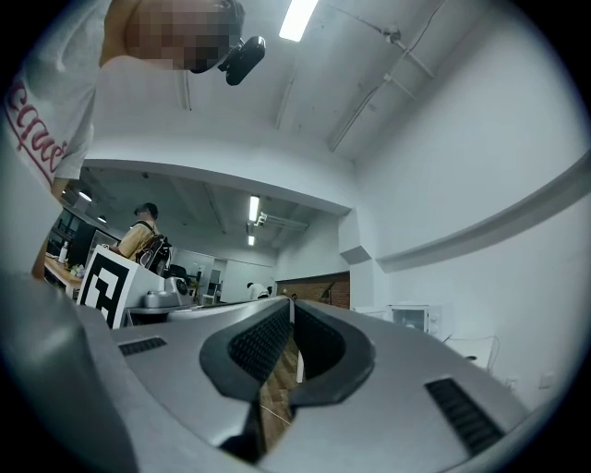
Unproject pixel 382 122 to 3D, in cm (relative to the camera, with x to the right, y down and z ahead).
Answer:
(118.9, -149.6, 140.2)

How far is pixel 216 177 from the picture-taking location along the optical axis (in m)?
1.354

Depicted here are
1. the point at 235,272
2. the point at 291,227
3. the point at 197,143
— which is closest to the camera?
the point at 197,143

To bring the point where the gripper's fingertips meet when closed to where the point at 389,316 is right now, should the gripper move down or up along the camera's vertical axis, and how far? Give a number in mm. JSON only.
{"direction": "down", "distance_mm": 604}

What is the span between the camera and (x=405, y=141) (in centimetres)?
114.7

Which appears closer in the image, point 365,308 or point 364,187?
point 365,308

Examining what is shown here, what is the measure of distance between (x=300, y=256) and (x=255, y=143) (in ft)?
9.772

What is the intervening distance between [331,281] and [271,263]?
13.156 feet

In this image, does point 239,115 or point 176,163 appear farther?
point 239,115

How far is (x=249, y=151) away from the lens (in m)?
1.513

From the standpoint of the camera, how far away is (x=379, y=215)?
1.454 metres

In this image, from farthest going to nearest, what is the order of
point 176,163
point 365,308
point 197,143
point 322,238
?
point 322,238
point 197,143
point 176,163
point 365,308

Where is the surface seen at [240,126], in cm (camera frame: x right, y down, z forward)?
(-76.7, -151.0, 161.2)

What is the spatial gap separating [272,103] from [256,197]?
70.09 inches

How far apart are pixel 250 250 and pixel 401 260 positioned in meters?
5.604

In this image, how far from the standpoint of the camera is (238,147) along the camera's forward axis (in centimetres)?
148.5

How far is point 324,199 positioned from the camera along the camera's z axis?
1.612 m

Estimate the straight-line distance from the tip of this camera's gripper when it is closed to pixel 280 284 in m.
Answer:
6.025

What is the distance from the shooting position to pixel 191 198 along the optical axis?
12.218ft

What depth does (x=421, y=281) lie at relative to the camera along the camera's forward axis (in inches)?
38.15

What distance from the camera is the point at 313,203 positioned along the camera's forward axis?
5.569ft

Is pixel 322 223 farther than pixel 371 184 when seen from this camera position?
Yes

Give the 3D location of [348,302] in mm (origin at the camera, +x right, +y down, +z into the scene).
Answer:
(803, 1042, 1882)

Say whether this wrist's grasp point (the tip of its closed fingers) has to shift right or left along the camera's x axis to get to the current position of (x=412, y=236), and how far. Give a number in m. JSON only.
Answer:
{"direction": "right", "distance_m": 1.054}

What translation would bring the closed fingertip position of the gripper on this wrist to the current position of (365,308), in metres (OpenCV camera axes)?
(0.508, 0.483, 0.755)

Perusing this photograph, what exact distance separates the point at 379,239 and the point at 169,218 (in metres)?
7.273

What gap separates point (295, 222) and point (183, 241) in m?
5.009
